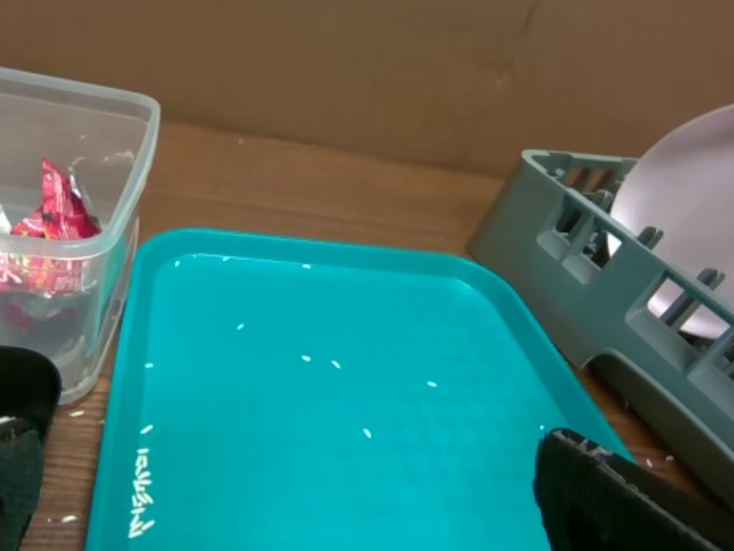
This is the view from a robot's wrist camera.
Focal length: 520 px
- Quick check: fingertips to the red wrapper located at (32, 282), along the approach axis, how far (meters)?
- 0.130 m
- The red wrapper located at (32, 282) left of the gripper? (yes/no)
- yes
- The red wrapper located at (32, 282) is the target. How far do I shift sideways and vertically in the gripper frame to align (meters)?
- left: 0.114 m and down: 0.035 m
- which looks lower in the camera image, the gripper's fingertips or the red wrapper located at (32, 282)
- the gripper's fingertips
